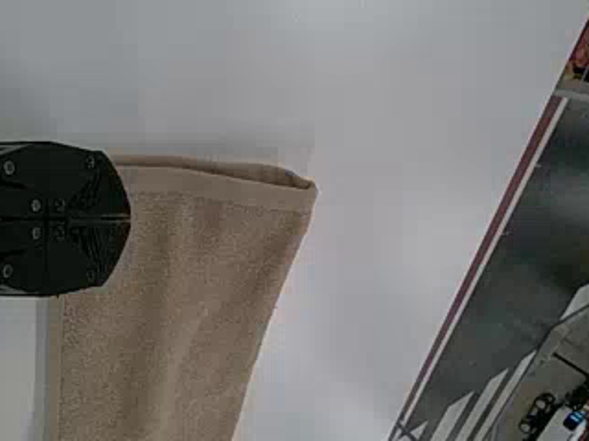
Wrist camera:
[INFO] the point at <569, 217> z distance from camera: 3960 millimeters.
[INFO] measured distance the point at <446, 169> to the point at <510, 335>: 4939 millimeters.
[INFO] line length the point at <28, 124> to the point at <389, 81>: 276 millimeters.
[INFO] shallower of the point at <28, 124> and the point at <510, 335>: The point at <28, 124>.
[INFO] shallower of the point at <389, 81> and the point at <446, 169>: The point at <389, 81>.
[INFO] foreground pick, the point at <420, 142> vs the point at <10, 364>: The point at <10, 364>.
